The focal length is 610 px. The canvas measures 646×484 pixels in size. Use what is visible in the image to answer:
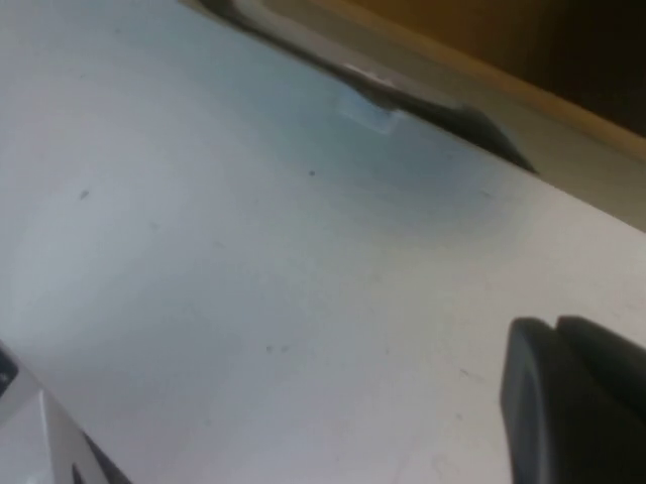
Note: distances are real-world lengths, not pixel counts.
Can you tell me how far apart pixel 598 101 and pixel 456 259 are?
127 mm

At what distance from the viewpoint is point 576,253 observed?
36.3cm

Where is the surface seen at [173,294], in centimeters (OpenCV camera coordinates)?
(-10.4, 3.4, 44.8)

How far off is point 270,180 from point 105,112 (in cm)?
18.1

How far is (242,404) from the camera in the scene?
0.402 meters

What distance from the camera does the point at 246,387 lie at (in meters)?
0.405

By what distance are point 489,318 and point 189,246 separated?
0.222 m

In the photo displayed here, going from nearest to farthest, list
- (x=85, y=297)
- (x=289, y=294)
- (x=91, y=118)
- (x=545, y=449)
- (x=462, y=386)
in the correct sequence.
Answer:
(x=545, y=449) < (x=462, y=386) < (x=289, y=294) < (x=85, y=297) < (x=91, y=118)

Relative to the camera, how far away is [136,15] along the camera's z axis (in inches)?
21.87

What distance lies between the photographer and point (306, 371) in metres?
0.394

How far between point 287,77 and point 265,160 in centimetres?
7.2

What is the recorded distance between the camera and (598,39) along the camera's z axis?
1.248 feet

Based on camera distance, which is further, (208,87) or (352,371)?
(208,87)

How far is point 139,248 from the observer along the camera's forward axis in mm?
472

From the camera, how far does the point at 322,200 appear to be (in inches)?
17.00

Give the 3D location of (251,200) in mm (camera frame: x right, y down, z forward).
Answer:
(-47, -36, 452)

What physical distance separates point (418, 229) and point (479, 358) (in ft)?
0.301

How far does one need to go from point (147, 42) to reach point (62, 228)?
0.179 metres

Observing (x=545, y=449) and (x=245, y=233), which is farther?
(x=245, y=233)

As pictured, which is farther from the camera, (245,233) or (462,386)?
(245,233)

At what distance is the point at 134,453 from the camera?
41.6 centimetres

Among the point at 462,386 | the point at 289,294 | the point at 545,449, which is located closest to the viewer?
the point at 545,449

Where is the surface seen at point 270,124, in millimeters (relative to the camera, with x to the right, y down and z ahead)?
(-34, -96, 468)
